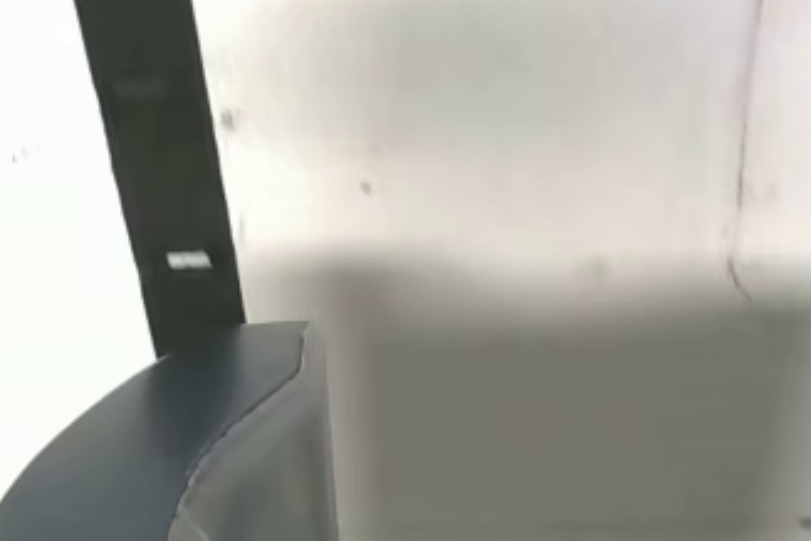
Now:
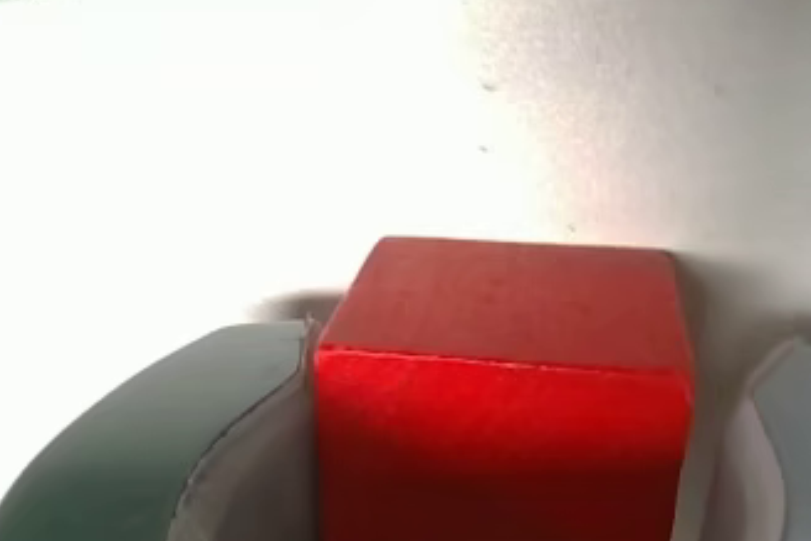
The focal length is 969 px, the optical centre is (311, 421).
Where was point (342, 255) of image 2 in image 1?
out of view
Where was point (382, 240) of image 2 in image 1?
out of view
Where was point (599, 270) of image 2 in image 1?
out of view
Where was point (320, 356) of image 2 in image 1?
moved
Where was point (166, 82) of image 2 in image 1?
out of view
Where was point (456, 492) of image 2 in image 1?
out of view
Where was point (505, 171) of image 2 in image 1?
out of view
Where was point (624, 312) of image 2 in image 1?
out of view
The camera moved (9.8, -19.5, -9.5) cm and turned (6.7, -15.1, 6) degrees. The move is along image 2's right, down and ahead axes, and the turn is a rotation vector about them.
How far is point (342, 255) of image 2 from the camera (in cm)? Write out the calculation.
Match in image 1: out of view, so can't triangulate
Estimated depth ≈ 14.2 cm
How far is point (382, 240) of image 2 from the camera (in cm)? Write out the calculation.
Match in image 1: out of view, so can't triangulate
Estimated depth ≈ 13.6 cm
